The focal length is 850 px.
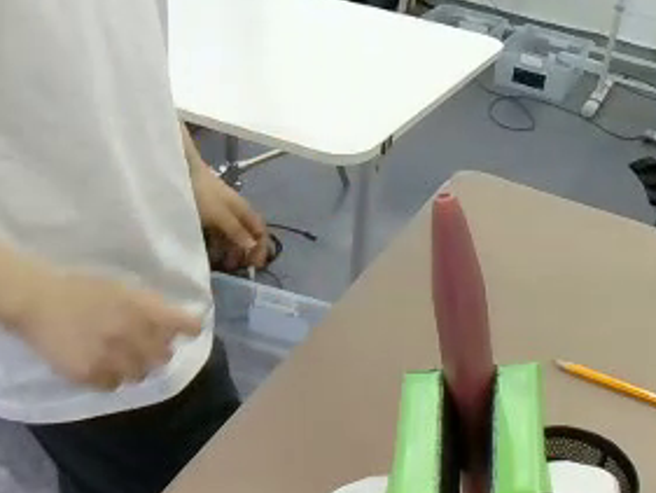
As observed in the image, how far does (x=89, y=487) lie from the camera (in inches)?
32.07

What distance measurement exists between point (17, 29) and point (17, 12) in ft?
0.037

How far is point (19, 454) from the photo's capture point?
1.767 meters

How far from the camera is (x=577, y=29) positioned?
3929 mm

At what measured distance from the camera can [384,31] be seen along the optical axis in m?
1.411

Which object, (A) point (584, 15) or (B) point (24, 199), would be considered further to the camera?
(A) point (584, 15)

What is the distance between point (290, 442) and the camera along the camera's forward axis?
0.629 metres

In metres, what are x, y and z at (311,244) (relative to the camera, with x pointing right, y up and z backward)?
(-0.050, 0.006, -2.519)

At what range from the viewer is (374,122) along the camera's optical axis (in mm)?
1099

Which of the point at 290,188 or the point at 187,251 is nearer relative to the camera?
the point at 187,251

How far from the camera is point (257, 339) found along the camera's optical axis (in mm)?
2061

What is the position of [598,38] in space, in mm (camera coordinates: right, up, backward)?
(1306, 1014, -3899)

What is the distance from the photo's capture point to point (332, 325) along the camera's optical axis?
2.461 feet

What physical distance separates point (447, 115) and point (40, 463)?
2238 millimetres

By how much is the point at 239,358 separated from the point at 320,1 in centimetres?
88.4

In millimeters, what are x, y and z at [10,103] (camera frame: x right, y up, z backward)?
(-225, 95, -563)

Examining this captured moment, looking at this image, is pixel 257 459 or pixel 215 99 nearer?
pixel 257 459

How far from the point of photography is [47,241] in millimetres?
634

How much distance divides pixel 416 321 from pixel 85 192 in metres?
0.315

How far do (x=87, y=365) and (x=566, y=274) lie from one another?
0.510 metres

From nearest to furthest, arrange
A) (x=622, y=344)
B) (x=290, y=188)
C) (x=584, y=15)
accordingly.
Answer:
1. (x=622, y=344)
2. (x=290, y=188)
3. (x=584, y=15)

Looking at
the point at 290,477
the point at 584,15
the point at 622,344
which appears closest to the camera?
the point at 290,477

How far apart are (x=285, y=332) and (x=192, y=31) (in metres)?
0.904
